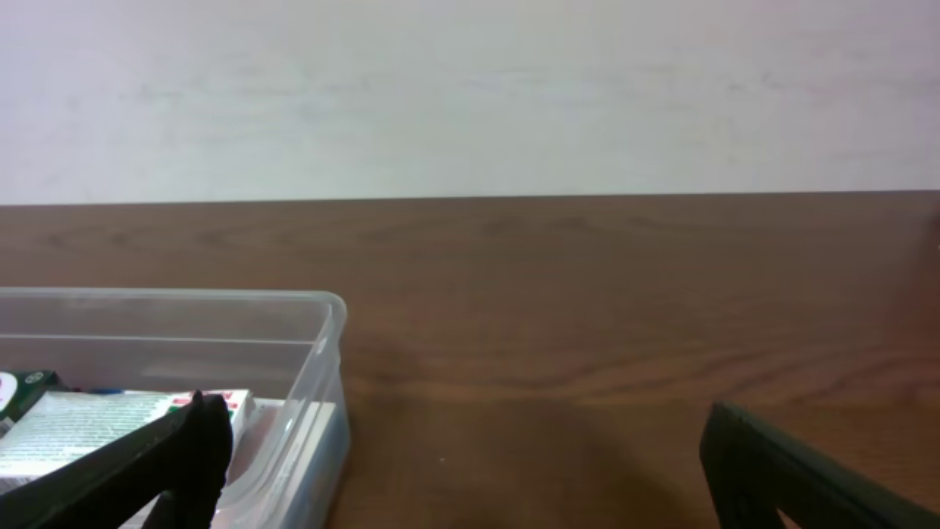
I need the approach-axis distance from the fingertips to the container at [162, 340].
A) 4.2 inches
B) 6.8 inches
B
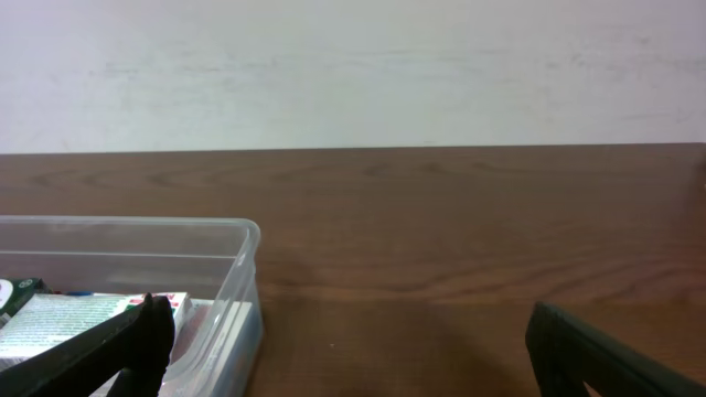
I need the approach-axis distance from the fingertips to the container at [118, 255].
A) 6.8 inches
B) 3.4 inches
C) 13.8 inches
A
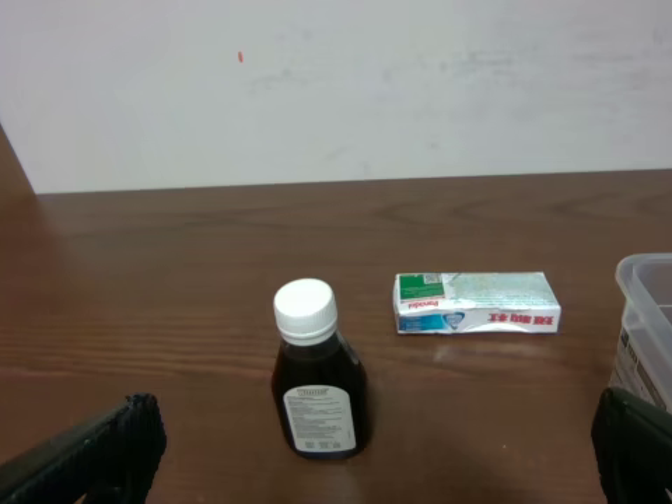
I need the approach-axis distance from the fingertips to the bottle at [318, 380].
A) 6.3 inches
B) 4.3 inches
B
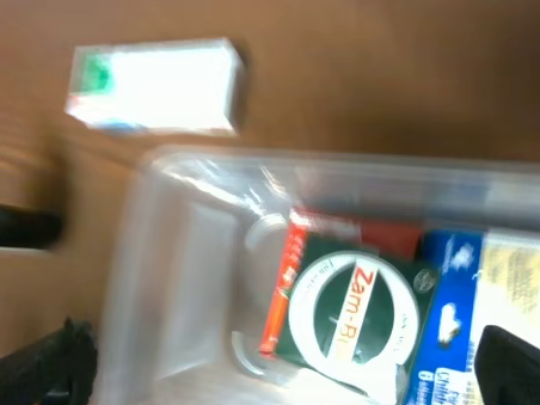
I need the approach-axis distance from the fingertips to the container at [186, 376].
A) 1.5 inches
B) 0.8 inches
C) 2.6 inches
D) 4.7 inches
D
